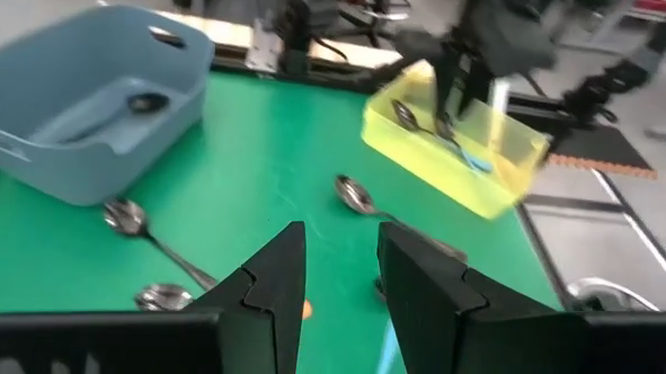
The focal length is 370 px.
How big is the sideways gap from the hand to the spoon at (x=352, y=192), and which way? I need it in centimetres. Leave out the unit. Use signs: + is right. 4.5
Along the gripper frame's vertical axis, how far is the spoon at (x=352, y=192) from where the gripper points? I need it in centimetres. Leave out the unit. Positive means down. 13.1
